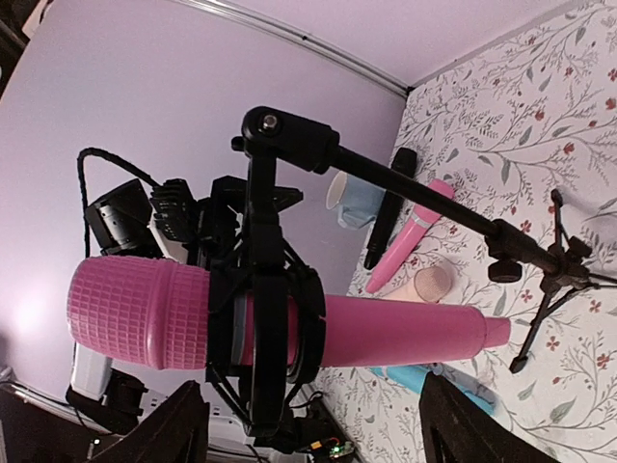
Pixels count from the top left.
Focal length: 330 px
You're looking through the wrist camera. How would you move to aim straight at the black tripod stand at x=303, y=142?
Answer:
left 0.4 centimetres and up 6.4 centimetres
Tell me the gap between the fingertips and the pink microphone at x=138, y=309.
Answer:
6.6 centimetres
How far is the black tripod stand at x=303, y=142 from me, looking through this camera?
Answer:
12.9 centimetres
